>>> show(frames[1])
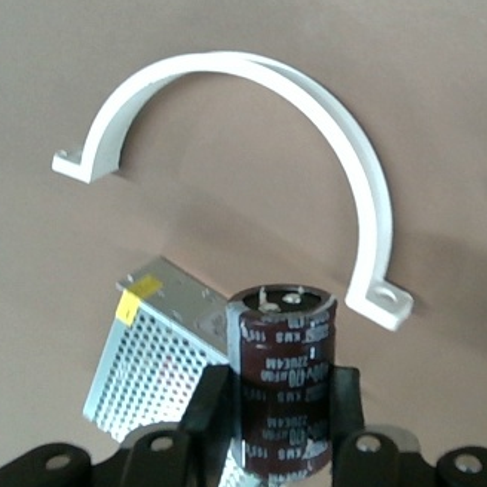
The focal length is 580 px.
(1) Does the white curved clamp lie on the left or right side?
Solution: right
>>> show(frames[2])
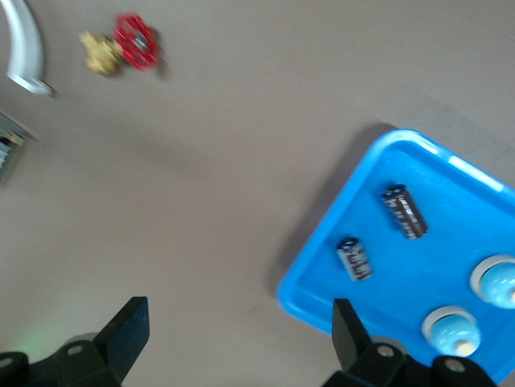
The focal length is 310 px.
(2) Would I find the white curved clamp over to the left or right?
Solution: left
